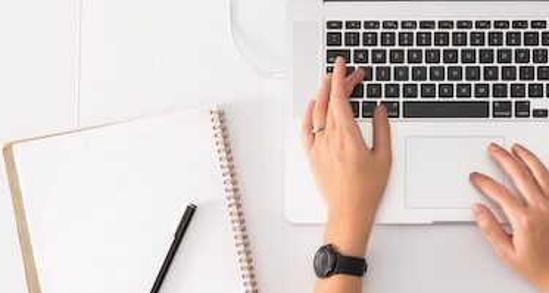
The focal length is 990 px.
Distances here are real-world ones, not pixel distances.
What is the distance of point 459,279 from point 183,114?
33cm

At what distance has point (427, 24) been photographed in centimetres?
100

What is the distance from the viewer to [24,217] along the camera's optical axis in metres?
1.03

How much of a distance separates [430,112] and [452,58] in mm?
61

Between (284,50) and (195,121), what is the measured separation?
0.12m

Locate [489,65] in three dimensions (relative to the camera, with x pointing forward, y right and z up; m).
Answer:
(0.99, 0.22, 0.08)

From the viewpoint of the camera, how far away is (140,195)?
102 centimetres

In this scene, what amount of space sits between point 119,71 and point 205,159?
135 mm

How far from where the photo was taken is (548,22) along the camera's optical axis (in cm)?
99

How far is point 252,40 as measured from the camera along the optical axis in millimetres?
1046

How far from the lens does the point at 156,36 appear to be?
1.06 metres

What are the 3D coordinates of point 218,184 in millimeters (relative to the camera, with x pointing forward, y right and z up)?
(1018, -56, -39)

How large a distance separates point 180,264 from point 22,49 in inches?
11.5

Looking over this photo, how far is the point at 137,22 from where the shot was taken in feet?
3.49

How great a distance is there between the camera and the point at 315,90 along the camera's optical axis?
1.01m

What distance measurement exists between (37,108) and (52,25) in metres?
0.09

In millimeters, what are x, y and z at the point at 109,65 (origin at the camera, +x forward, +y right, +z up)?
(1061, -172, 85)

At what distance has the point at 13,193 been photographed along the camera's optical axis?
104cm
